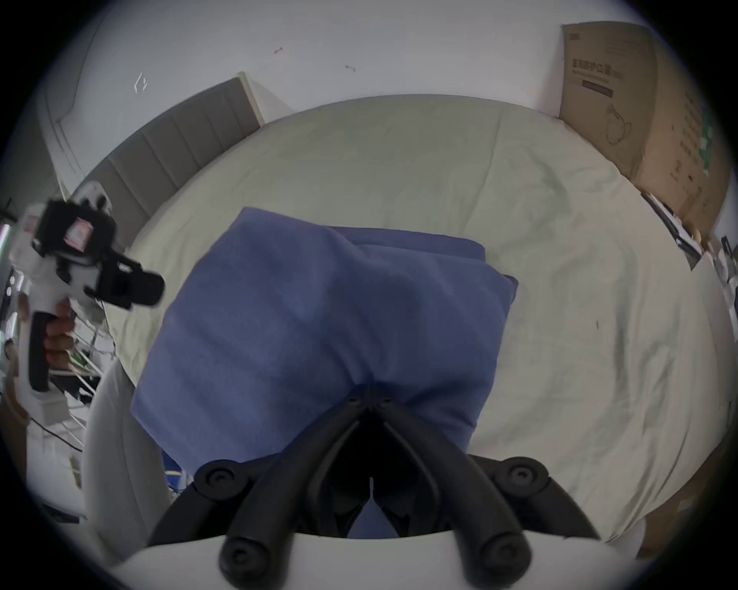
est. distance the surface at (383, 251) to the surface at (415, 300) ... 0.04 m
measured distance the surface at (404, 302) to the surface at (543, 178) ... 0.27 m
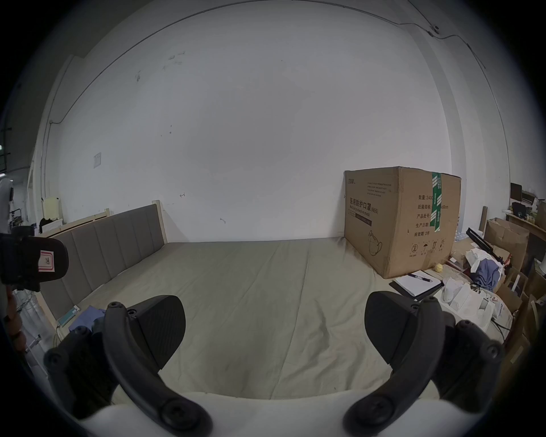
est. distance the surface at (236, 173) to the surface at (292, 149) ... 0.43 m
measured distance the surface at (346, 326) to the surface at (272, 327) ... 0.23 m
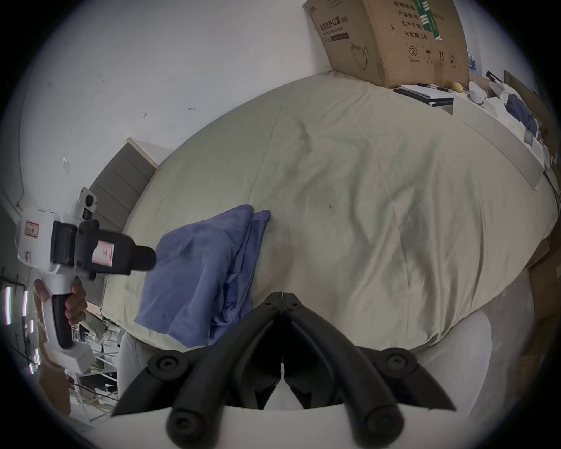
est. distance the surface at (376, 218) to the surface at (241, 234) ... 0.18 m
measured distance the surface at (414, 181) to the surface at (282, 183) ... 0.20 m
